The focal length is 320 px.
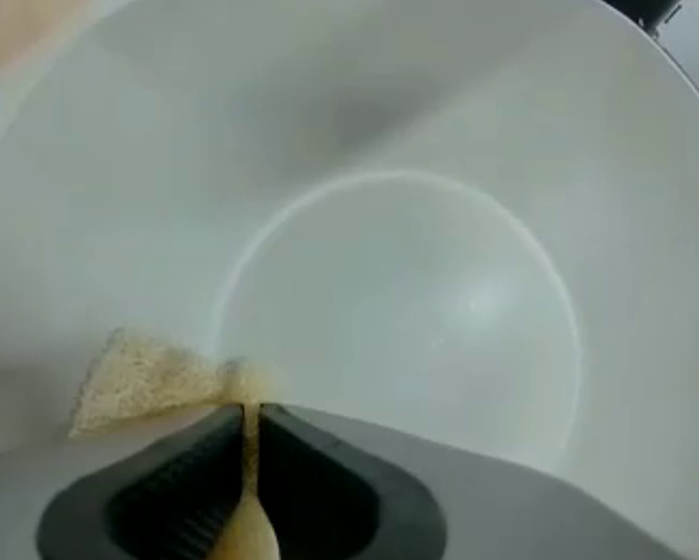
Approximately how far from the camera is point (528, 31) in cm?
12.3

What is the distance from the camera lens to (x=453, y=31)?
0.126 metres

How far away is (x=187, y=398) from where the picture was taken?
106 millimetres

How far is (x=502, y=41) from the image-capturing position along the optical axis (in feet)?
0.423

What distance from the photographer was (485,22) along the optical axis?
0.124 m

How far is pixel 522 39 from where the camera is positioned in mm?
127

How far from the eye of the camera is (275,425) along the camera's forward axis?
90mm
